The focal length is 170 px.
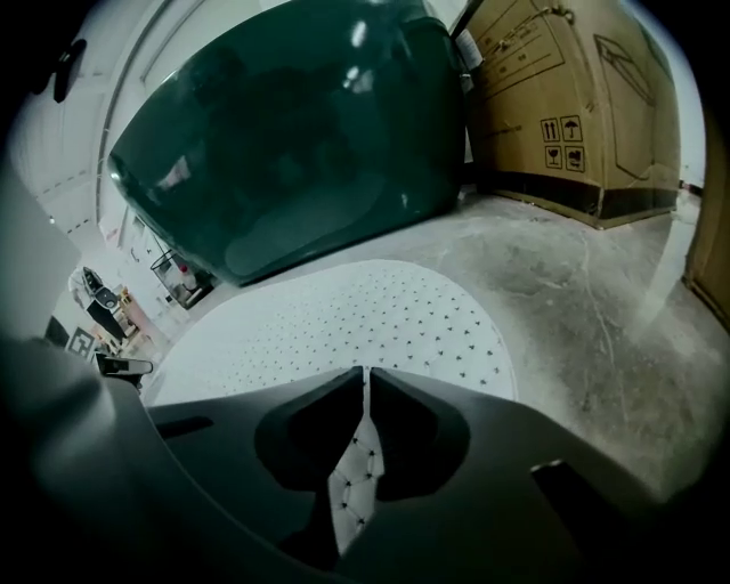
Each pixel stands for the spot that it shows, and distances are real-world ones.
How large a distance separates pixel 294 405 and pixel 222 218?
45.5 centimetres

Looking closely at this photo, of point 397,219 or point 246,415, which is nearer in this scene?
point 246,415

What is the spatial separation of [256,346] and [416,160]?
430mm

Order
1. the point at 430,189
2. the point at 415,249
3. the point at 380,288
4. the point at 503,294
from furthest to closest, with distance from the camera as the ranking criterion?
the point at 430,189 → the point at 415,249 → the point at 380,288 → the point at 503,294

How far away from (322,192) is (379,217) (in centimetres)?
13.4

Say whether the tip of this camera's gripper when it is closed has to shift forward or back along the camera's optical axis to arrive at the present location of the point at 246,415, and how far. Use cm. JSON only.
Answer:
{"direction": "back", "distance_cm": 5.8}

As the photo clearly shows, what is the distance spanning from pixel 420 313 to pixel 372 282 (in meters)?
0.090

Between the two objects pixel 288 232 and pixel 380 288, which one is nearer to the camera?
pixel 380 288

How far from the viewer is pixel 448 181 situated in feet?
1.143

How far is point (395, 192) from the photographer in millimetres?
341

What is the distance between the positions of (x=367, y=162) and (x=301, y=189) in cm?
14.4

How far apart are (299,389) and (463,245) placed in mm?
271

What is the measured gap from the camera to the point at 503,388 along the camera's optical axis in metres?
0.101

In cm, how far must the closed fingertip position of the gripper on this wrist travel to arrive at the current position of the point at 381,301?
9.4

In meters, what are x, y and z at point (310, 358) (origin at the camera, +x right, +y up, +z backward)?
(-0.054, -0.071, -0.156)

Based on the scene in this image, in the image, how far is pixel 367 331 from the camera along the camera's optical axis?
0.528ft

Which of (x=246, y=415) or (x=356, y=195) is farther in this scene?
(x=356, y=195)

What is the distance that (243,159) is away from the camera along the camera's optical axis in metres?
0.257

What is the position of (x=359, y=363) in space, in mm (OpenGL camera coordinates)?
(-5, -67, -142)

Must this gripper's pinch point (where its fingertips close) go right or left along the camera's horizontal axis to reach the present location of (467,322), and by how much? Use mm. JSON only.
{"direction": "right", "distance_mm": 97}

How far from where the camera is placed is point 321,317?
201 mm

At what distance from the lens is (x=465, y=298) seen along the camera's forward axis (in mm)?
154

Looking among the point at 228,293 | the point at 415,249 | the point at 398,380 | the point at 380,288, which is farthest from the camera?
the point at 228,293

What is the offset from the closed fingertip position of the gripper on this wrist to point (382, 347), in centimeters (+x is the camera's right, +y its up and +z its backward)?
(2.2, -0.2, -4.1)

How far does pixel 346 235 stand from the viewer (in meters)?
0.391

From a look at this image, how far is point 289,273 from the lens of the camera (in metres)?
0.413

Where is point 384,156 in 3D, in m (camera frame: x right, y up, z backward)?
(0.037, 0.253, -0.293)
